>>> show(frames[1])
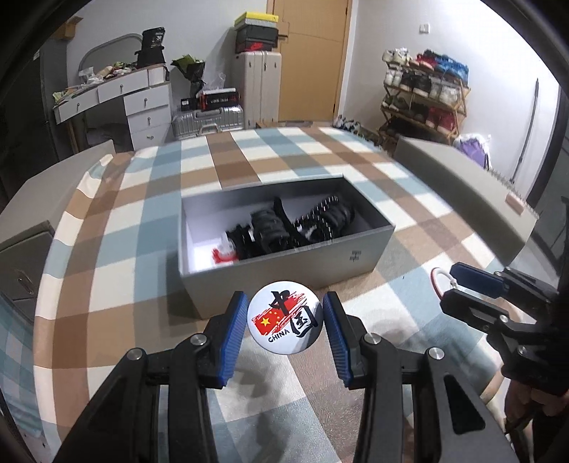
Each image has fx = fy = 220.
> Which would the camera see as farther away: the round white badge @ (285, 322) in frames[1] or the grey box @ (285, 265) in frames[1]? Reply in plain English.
Between the round white badge @ (285, 322) in frames[1] and the grey box @ (285, 265) in frames[1], the object deeper in the scene is the grey box.
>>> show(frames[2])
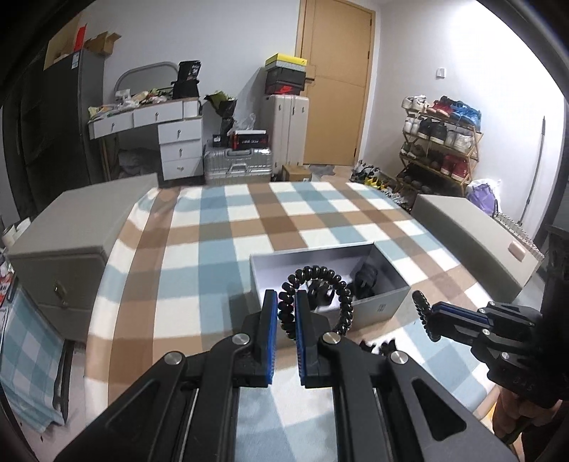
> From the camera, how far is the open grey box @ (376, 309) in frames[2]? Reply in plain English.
From where the picture was taken, the open grey box @ (376, 309) in frames[2] is about 235mm away.
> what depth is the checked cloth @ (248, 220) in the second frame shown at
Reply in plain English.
The range from the camera to the checked cloth @ (248, 220) in the second frame shown is 447mm.
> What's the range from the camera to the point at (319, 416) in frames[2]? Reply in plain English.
Along the camera's viewing axis, the point at (319, 416) in frames[2] is 164mm out.
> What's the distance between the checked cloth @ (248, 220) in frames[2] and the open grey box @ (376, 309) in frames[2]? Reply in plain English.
The segment joining the checked cloth @ (248, 220) in frames[2] and the open grey box @ (376, 309) in frames[2] has a length of 307mm.
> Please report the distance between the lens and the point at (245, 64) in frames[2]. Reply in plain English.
The camera sees the point at (245, 64) in frames[2] at a depth of 1490mm.
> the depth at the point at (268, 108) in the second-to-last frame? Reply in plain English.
Relative to the camera, the point at (268, 108) in the second-to-last frame sits at a depth of 1519mm.
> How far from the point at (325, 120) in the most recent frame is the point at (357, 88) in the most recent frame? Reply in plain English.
As the crow flies, the point at (357, 88) in the most recent frame to the point at (325, 120) in the most recent frame is 572mm.
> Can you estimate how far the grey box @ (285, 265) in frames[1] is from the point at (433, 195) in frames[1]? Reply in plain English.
distance from the point at (433, 195) in frames[1] to the grey box @ (285, 265) in frames[1] is roughly 385mm
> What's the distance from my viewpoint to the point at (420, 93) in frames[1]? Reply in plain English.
The z-distance from the camera to the point at (420, 93) in frames[1] is 1048mm.
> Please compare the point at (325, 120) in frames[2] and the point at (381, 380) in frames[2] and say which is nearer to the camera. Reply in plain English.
The point at (325, 120) in frames[2] and the point at (381, 380) in frames[2] differ in depth, and the closer of them is the point at (381, 380) in frames[2].
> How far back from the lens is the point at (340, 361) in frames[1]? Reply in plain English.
The distance from the camera to the point at (340, 361) in frames[1] is 72mm.
